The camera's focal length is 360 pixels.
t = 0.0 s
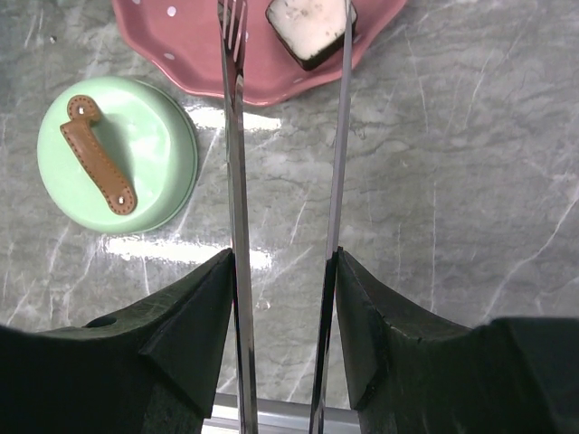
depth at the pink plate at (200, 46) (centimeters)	23.2
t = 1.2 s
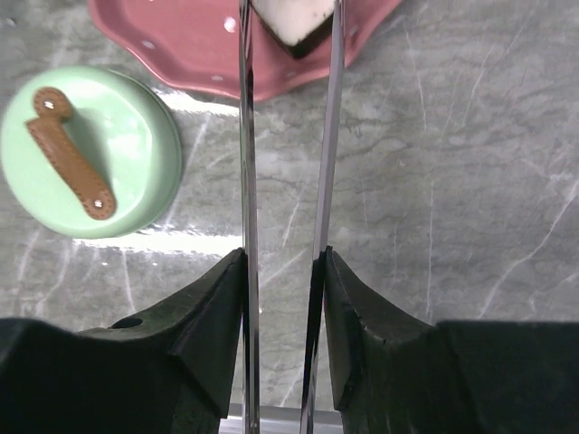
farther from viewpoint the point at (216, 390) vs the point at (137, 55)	point at (137, 55)
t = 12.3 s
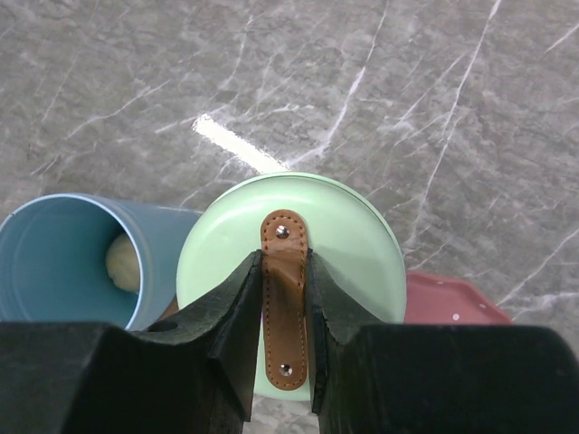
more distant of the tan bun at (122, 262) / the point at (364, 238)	tan bun at (122, 262)
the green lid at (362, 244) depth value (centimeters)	15.0
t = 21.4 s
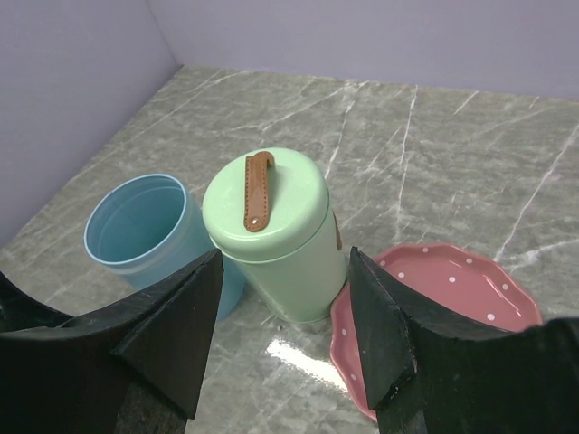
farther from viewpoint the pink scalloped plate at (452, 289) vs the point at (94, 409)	pink scalloped plate at (452, 289)
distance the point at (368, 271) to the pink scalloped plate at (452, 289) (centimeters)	29.5
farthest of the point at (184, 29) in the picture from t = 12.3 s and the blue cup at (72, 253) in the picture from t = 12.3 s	point at (184, 29) in the picture from t = 12.3 s
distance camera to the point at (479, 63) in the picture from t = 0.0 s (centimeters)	22.1
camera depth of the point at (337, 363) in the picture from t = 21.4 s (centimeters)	34.0
